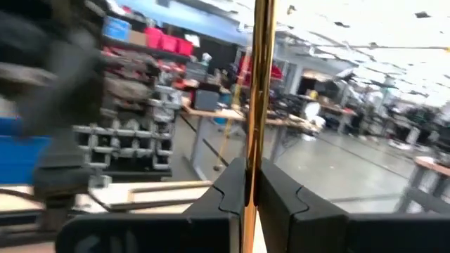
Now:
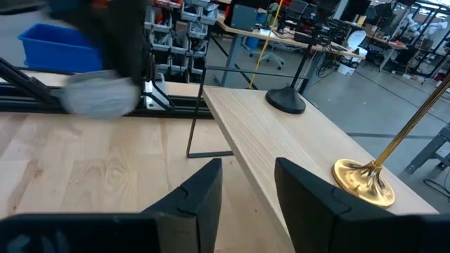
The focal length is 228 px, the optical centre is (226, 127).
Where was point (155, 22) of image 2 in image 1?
[120, 109]
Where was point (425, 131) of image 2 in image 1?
[391, 188]
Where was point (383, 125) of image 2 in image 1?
[353, 187]
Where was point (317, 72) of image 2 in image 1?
[281, 143]
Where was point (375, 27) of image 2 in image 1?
[326, 97]
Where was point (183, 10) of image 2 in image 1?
[148, 97]
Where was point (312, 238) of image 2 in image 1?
on the gripper
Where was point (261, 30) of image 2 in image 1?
[224, 110]
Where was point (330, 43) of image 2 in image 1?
[289, 116]
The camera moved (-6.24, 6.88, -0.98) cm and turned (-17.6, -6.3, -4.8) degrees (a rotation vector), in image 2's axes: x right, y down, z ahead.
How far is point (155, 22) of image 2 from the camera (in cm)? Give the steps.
Same point in image 1: (120, 109)
Lens distortion: small
Corrected for the turn = (120, 109) rotated by (17.6, 6.3, 4.8) degrees = (147, 29)
Disparity in x = 147 - 155 = -8 px, too small to triangulate
Depth ≈ 186.4 cm
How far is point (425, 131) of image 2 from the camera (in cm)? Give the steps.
Same point in image 1: (391, 188)
Lens distortion: small
Corrected for the turn = (391, 188) rotated by (17.6, 6.3, 4.8) degrees = (421, 134)
Disparity in x = 421 - 425 = -4 px, too small to triangulate
Depth ≈ 324.6 cm
